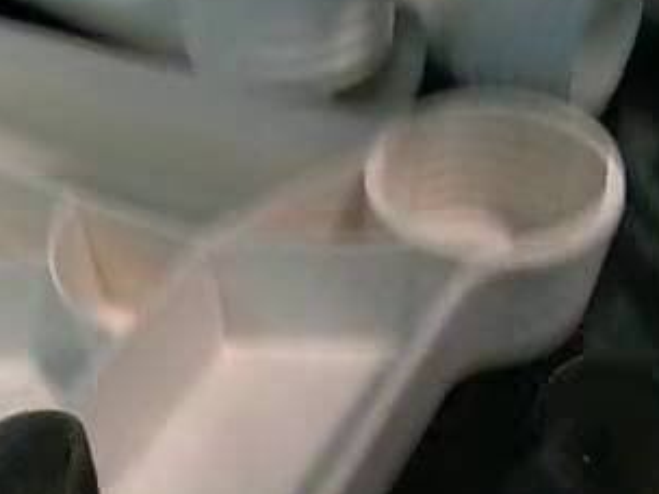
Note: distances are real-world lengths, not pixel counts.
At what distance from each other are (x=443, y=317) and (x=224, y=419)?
0.04m

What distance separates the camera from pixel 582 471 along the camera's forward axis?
95 millimetres

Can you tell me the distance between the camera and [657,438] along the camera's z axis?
0.08m

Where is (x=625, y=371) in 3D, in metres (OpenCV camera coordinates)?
(0.031, 0.013, 0.094)

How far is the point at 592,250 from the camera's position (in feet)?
0.57

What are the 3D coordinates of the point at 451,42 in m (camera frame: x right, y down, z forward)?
(0.032, -0.054, 0.241)

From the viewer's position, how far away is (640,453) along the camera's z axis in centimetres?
8.5

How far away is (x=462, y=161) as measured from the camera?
7.92 inches

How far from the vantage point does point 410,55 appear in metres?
0.23

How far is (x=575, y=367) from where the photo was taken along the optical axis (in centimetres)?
10.1

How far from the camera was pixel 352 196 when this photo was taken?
7.35 inches

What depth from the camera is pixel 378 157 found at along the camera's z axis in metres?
0.19

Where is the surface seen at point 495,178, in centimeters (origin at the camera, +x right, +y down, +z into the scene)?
(3.7, -1.5, 20.2)
